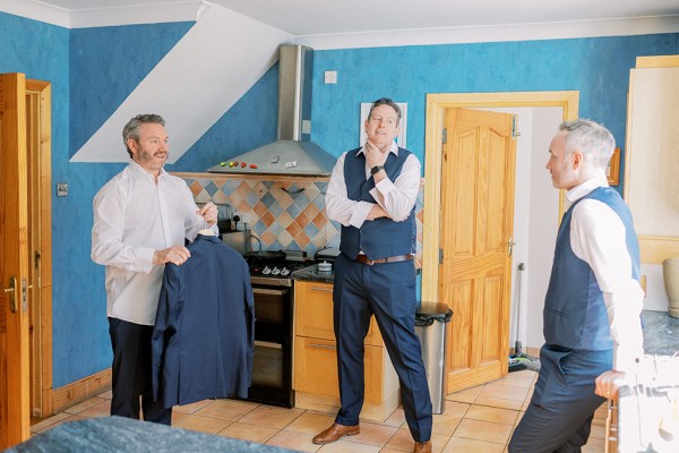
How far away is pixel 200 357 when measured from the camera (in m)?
3.12

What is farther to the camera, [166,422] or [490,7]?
[490,7]

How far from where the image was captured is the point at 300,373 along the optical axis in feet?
14.8

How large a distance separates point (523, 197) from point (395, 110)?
2.52 m

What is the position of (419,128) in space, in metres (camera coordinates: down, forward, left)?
(-0.64, 4.75, -0.52)

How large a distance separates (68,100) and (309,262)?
1842mm

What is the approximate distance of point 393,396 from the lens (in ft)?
15.0

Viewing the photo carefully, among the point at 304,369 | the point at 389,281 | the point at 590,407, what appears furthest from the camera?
the point at 304,369

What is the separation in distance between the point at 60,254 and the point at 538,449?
10.4 ft

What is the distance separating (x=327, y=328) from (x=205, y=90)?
1767 millimetres

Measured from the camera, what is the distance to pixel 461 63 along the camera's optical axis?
4.63 m

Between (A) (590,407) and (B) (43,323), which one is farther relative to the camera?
(B) (43,323)

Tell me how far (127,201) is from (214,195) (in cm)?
206

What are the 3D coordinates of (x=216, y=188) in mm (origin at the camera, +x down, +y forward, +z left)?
(-272, 5219, 881)

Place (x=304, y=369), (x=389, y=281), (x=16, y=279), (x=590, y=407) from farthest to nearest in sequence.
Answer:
(x=304, y=369)
(x=389, y=281)
(x=16, y=279)
(x=590, y=407)

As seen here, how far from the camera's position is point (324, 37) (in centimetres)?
493

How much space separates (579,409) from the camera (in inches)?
98.0

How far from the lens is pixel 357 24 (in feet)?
15.0

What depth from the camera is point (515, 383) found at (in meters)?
5.20

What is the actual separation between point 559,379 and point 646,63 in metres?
1.91

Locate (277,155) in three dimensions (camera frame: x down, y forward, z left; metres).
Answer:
(-0.44, 4.57, 0.39)

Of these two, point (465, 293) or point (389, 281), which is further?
point (465, 293)

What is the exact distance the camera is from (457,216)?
16.1 feet
